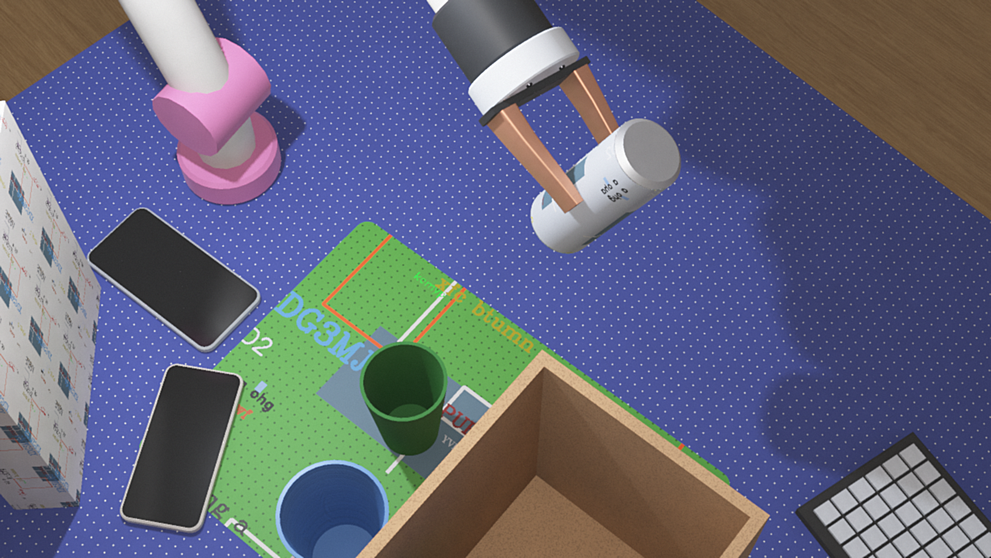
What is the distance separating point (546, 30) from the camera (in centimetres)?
96.7

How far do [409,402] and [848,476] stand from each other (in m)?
0.39

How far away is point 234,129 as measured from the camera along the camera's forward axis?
1.25 meters

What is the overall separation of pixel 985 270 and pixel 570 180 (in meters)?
0.52

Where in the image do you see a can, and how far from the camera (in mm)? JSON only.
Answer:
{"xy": [609, 185], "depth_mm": 944}

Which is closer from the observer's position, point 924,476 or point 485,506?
point 485,506

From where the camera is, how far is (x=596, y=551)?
1154 mm

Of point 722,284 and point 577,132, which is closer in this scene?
point 722,284

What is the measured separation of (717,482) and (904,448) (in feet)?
1.01

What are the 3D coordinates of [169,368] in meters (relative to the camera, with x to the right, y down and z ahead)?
(-0.293, 0.080, 1.231)

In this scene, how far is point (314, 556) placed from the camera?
1.15 meters

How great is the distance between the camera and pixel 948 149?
8.194 feet

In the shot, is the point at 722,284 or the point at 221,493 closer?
the point at 221,493

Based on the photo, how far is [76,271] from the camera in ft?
3.94

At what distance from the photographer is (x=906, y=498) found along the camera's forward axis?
116.3 centimetres

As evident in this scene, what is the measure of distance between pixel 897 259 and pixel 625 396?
300 mm

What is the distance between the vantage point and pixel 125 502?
1170 millimetres

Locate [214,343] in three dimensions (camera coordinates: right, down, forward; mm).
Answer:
(-256, 59, 1245)
